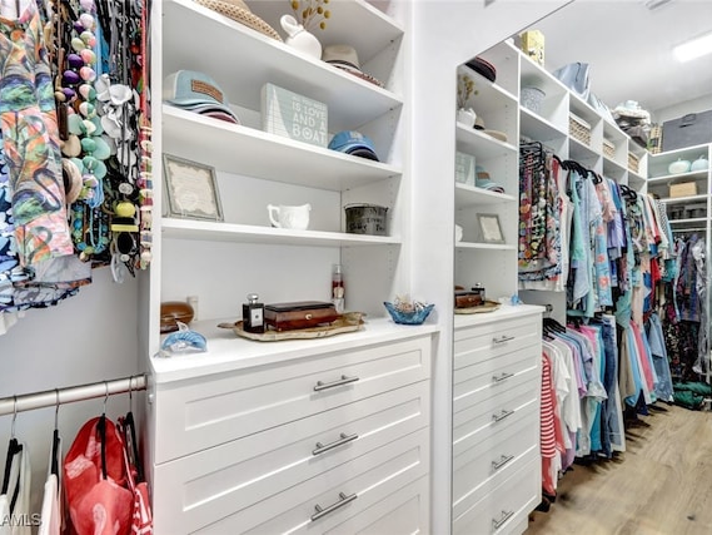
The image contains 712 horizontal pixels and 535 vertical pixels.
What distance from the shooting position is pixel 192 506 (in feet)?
2.55

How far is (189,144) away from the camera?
1.11 m

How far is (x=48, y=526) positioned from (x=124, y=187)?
725 millimetres

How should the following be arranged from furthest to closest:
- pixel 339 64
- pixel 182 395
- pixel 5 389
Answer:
1. pixel 339 64
2. pixel 5 389
3. pixel 182 395

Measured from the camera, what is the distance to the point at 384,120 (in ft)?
5.01

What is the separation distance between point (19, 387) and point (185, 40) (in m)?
1.15

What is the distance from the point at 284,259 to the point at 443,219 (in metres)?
0.72

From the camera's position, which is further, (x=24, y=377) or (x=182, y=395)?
(x=24, y=377)

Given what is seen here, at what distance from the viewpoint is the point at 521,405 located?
130cm

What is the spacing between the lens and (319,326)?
1.12m

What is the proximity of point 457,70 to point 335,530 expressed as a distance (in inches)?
63.3

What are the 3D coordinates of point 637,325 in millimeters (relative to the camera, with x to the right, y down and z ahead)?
(836, 171, 1005)

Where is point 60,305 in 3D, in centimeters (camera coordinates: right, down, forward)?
(-92, 12, 105)

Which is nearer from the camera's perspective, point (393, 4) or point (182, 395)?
point (182, 395)

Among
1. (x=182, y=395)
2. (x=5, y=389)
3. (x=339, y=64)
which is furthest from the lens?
(x=339, y=64)

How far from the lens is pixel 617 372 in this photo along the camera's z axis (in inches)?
42.2

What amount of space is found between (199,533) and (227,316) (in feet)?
2.47

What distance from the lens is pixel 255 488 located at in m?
0.87

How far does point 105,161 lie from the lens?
818 mm

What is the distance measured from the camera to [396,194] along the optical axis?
1.45m

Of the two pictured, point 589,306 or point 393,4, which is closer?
point 589,306

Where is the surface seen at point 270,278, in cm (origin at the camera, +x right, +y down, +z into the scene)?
(-38, 5, 150)

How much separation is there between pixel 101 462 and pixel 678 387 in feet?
4.91
